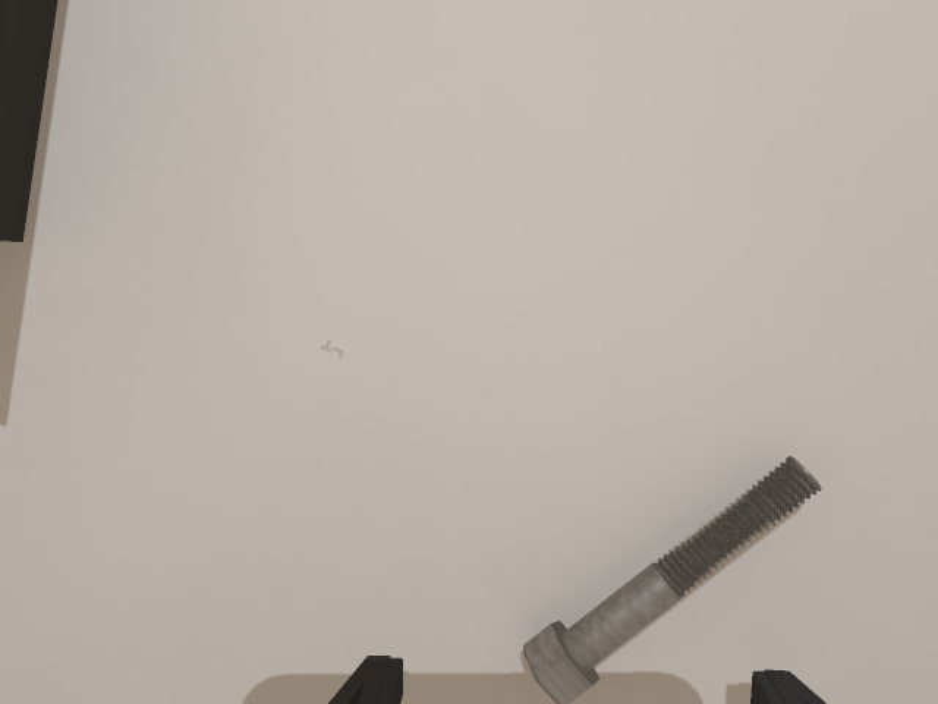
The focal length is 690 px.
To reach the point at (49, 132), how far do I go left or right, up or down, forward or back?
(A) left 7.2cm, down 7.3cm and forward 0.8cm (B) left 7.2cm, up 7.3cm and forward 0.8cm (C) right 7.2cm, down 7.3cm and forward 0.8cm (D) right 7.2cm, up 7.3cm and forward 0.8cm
B

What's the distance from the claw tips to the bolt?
1.7cm

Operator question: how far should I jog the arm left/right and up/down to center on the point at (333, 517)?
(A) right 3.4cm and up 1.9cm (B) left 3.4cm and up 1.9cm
B

